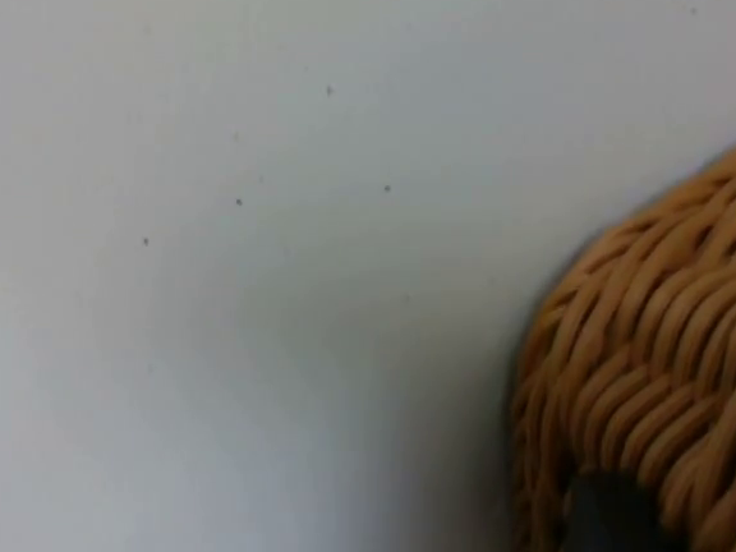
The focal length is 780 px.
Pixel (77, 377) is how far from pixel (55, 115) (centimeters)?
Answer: 3.2
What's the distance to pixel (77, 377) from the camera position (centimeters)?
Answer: 9.8
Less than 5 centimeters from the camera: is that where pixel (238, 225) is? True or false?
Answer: false
